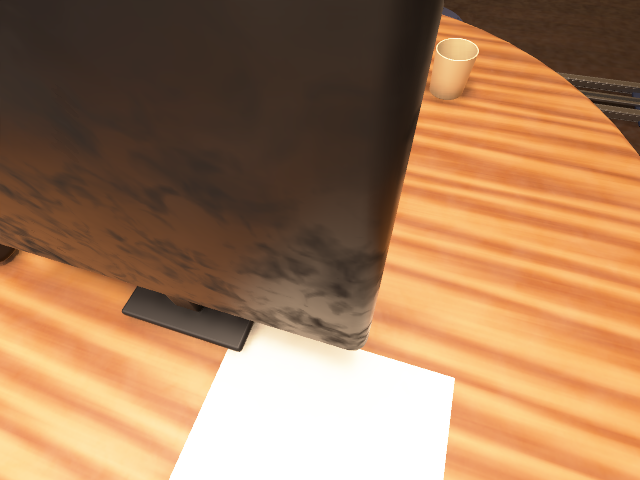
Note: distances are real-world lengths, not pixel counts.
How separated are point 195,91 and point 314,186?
2.21 inches

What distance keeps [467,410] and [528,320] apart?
0.147 meters

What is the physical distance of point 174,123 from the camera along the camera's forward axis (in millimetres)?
142

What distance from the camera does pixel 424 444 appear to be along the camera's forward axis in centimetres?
39.3

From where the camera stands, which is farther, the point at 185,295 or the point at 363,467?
the point at 363,467

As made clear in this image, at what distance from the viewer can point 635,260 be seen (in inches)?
19.79

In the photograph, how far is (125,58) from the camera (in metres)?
0.122

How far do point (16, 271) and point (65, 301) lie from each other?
0.357 ft

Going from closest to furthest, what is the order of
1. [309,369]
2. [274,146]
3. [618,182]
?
1. [274,146]
2. [309,369]
3. [618,182]

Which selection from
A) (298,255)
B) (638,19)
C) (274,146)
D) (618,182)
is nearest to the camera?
(274,146)

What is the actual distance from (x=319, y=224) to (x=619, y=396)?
0.462m

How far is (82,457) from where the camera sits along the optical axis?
1.319 feet

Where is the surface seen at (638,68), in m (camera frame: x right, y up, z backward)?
(1.730, 0.931, -1.932)

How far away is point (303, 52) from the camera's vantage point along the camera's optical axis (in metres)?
0.100

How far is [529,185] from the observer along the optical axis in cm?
58.4

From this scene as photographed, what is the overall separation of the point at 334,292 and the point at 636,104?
2266 mm

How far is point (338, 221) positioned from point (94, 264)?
1.023ft

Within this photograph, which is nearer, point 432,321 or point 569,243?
point 432,321

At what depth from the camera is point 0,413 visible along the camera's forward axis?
431 millimetres

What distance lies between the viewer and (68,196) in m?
0.238

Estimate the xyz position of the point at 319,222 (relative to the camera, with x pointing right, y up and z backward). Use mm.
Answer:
(0, 8, -169)

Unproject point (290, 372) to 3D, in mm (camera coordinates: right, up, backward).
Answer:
(-37, -164, -441)

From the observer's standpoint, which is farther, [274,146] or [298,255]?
[298,255]
